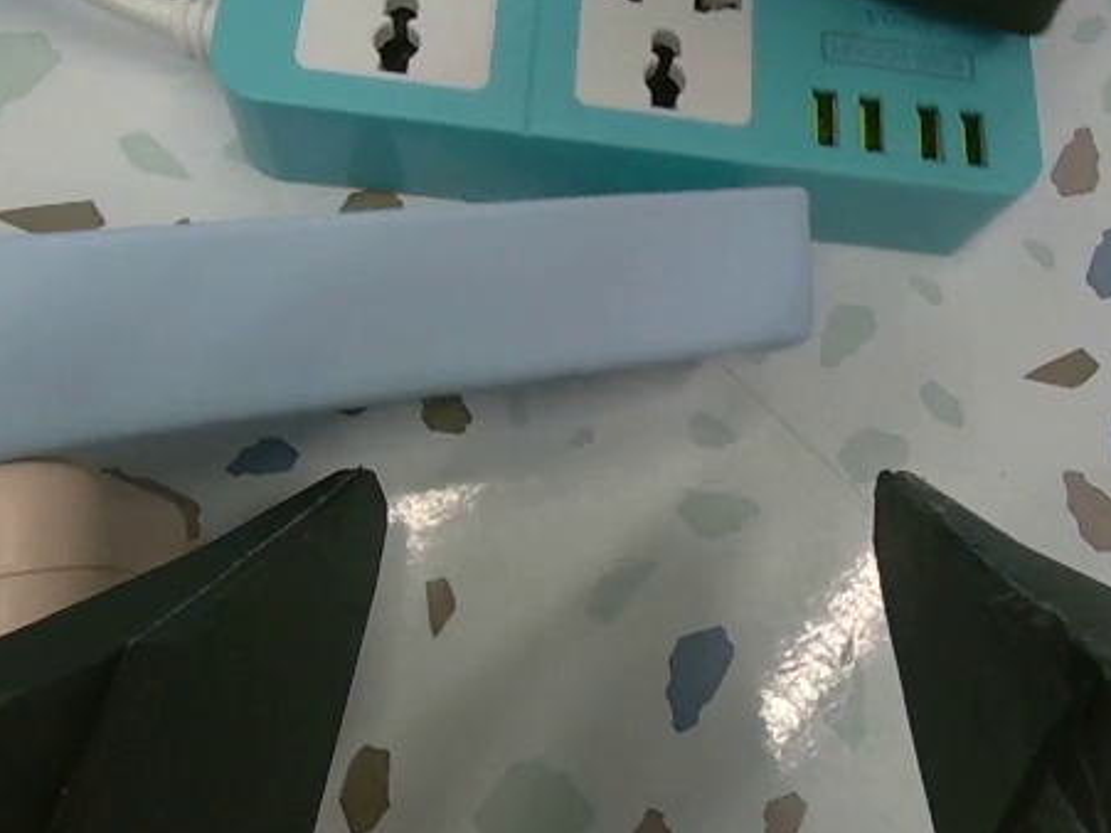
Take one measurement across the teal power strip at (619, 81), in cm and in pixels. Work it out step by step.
Actual size ≈ 15.6 cm
Endpoints: (217, 14), (1038, 151)
Apparent size = sqrt((1038 - 217)^2 + (151 - 14)^2) = 832 px
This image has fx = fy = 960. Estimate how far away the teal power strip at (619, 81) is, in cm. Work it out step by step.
Distance from the camera = focal length * actual size / apparent size = 960 * 15.6 / 832 = 18.0 cm
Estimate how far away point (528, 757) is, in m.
0.17
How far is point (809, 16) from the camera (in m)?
0.19
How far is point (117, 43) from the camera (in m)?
0.19
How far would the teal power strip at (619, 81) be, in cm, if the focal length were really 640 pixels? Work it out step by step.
Distance from the camera = focal length * actual size / apparent size = 640 * 15.6 / 832 = 12.0 cm
